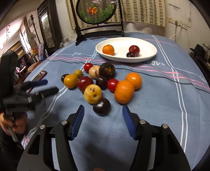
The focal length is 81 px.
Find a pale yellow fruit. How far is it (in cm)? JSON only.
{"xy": [92, 93], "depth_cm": 15.1}
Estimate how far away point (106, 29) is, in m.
1.018
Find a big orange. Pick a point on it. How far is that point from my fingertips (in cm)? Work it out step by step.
Where the fingertips would meet: at (104, 108), depth ~ 12.9 cm
Big orange: at (124, 92), depth ~ 13.4 cm
Ahead = object depth - fingertip depth = 13.4 - 12.9 = 0.5 cm
Right of the fingertips ~ 3.4 cm
Down from the fingertips ~ -2.7 cm
Total distance = sqrt(ahead**2 + right**2 + down**2) = sqrt(0.5**2 + 3.4**2 + (-2.7)**2) = 4.4 cm
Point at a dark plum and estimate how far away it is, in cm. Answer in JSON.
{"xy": [101, 106], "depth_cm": 13.6}
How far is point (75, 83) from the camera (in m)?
0.203
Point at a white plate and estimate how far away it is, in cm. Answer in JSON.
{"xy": [147, 43], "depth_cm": 30.4}
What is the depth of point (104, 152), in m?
0.097
